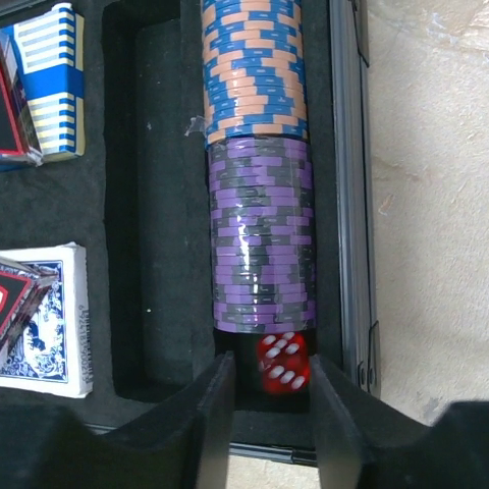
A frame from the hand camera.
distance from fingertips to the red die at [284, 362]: 20 millimetres
